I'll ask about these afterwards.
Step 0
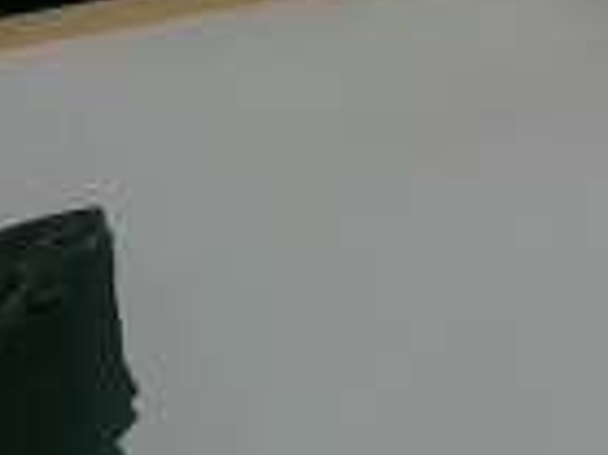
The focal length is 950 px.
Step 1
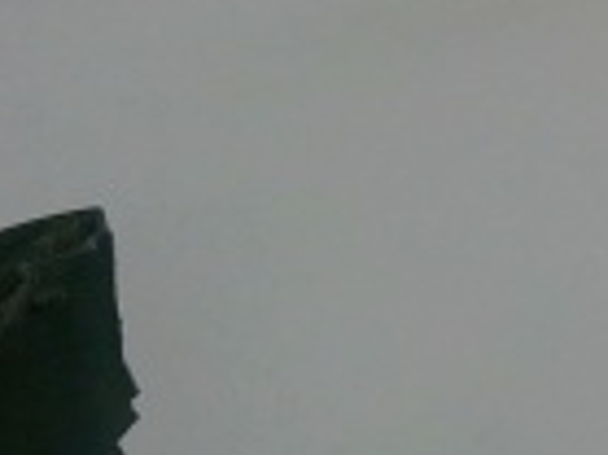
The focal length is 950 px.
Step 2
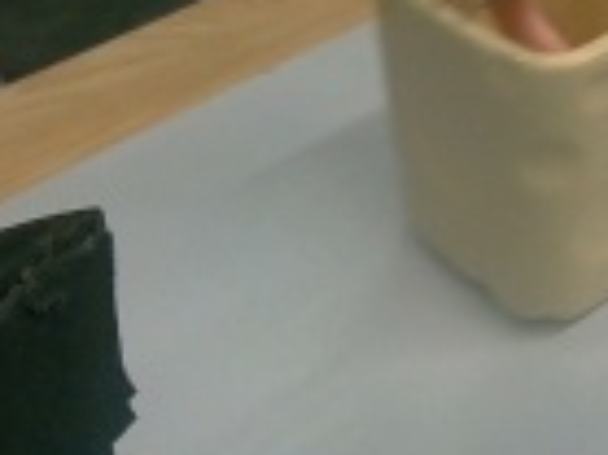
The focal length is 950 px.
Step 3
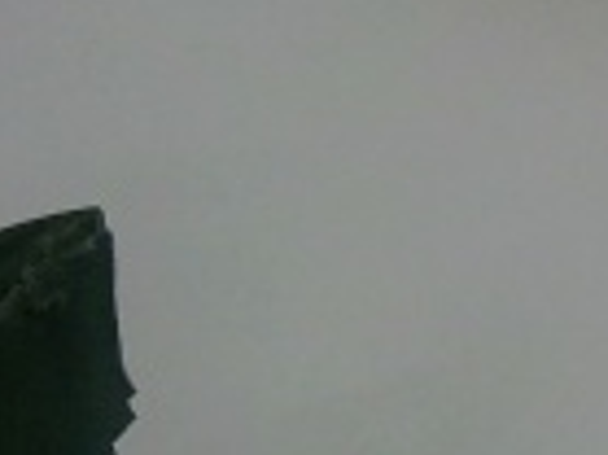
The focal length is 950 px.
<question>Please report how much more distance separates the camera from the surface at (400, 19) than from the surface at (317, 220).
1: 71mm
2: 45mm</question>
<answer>1</answer>
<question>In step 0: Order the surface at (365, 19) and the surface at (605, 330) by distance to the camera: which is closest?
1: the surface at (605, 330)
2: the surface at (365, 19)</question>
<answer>1</answer>
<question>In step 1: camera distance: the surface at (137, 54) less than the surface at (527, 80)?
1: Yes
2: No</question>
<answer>2</answer>
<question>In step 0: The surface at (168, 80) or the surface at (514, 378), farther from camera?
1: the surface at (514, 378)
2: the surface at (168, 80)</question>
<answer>2</answer>
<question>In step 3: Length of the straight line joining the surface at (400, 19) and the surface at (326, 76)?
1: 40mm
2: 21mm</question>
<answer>1</answer>
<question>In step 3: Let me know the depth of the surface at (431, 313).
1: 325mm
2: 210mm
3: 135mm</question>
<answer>2</answer>
